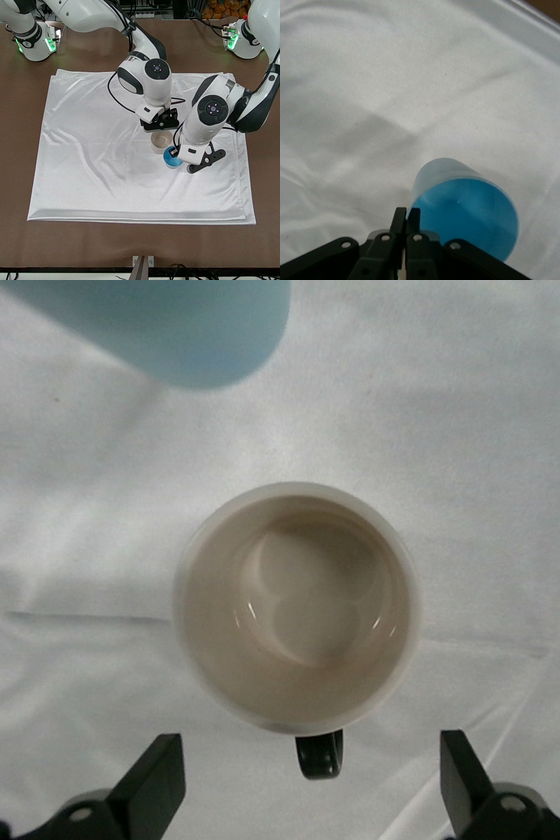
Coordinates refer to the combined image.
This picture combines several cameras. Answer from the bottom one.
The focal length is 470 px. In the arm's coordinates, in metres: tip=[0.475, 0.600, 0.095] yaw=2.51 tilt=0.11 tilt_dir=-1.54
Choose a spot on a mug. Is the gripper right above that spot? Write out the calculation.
Mug: pixel (296, 605)
Spot straight below the gripper: (333, 684)
Offset right in the picture ≈ -0.019 m
Offset up in the picture ≈ 0.041 m
Picture right, in the arm's axes = (cos(yaw), sin(yaw)) = (cos(2.51), sin(2.51)) = (-0.807, 0.590)
Picture up, in the arm's axes = (-sin(yaw), cos(yaw)) = (-0.590, -0.807)
Move = offset right · picture right + offset up · picture up = -0.019 · (-0.807, 0.590) + 0.041 · (-0.590, -0.807) = (-0.009, -0.044) m
New position = tip + move = (0.475, 0.600) + (-0.009, -0.044) = (0.466, 0.556) m
Distance to move = √((-0.009)² + (-0.044)²) = 0.045 m
Lined up (within 0.02 m)? 0.045 ≥ 0.02, so no
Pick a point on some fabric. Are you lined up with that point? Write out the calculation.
Fabric: pixel (559, 461)
Spot straight below the gripper: (333, 684)
Offset right in the picture ≈ 0.121 m
Offset up in the picture ≈ 0.116 m
Picture right, in the arm's axes = (cos(yaw), sin(yaw)) = (cos(2.51), sin(2.51)) = (-0.807, 0.590)
Picture up, in the arm's axes = (-sin(yaw), cos(yaw)) = (-0.590, -0.807)
Move = offset right · picture right + offset up · picture up = 0.121 · (-0.807, 0.590) + 0.116 · (-0.590, -0.807) = (-0.166, -0.022) m
New position = tip + move = (0.475, 0.600) + (-0.166, -0.022) = (0.309, 0.578) m
Distance to move = √((-0.166)² + (-0.022)²) = 0.167 m
Lined up (within 0.02 m)? 0.167 ≥ 0.02, so no
